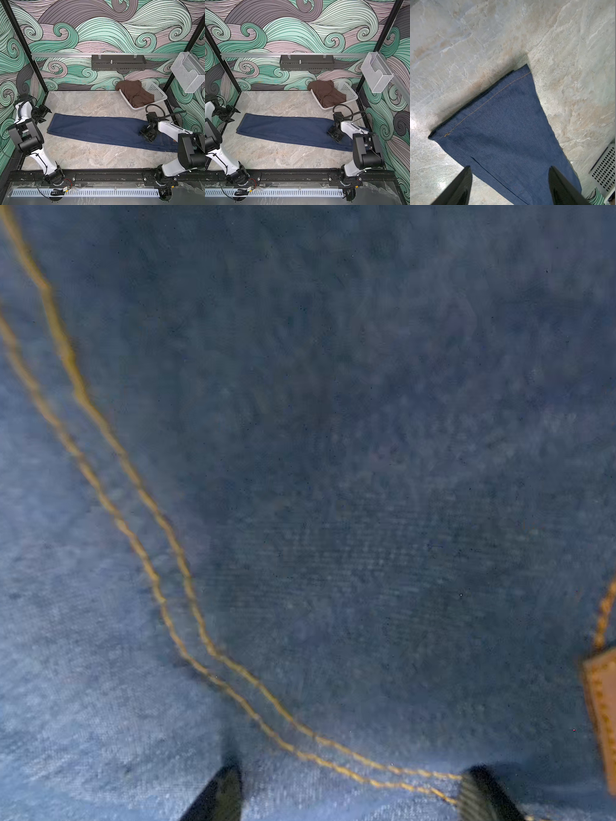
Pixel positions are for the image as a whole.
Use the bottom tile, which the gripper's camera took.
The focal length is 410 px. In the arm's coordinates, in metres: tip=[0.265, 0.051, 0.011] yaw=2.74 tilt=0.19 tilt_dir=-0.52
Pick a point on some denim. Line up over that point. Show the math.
Denim: at (317, 483)
Going straight down, the gripper lands at: (341, 791)
Error right in the picture ~ -0.004 m
Error up in the picture ~ 0.069 m
Picture right, in the arm's axes = (cos(yaw), sin(yaw)) = (cos(2.74), sin(2.74)) = (-0.920, 0.391)
Picture up, in the arm's axes = (-sin(yaw), cos(yaw)) = (-0.391, -0.920)
Move = error right * picture right + error up * picture up = -0.004 * (-0.920, 0.391) + 0.069 * (-0.391, -0.920) = (-0.023, -0.065) m
New position = tip + move = (0.265, 0.051) + (-0.023, -0.065) = (0.242, -0.014) m
Length of the move = sqrt((-0.023)**2 + (-0.065)**2) = 0.069 m
Lined up before the move (within 0.02 m)? 0.069 >= 0.02, so no
